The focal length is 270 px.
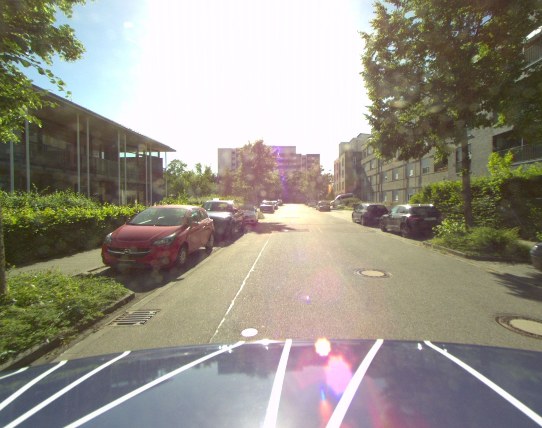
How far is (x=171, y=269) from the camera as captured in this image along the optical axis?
243 inches

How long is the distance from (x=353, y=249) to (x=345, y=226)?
8.46 metres

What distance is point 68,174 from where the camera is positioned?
56.0ft

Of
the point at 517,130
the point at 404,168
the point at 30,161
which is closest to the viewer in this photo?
the point at 517,130

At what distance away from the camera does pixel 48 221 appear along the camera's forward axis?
302 inches

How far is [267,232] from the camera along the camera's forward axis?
15.2 m

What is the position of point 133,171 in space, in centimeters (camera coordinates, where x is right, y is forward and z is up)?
(-1149, 2365, 365)

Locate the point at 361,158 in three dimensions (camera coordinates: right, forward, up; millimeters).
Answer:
(21391, 61361, 12978)

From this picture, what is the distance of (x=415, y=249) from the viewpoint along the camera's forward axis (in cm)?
894

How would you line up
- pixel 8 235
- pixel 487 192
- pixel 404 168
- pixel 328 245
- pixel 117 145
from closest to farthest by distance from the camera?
pixel 8 235, pixel 328 245, pixel 487 192, pixel 117 145, pixel 404 168

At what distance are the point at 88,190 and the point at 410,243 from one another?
22657mm

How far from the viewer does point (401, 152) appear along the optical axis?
10.7 m

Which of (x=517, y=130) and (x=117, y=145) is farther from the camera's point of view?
(x=117, y=145)

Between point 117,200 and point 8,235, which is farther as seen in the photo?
point 117,200

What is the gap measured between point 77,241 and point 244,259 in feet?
16.6

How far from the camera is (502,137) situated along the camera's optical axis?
17840 mm

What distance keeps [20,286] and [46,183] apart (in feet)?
71.9

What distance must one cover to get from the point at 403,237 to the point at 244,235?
755cm

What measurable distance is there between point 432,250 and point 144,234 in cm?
835

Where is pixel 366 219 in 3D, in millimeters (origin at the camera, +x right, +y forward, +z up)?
(6155, 16741, -334)

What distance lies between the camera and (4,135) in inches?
153

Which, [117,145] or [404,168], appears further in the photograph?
[404,168]

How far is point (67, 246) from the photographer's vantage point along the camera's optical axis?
320 inches
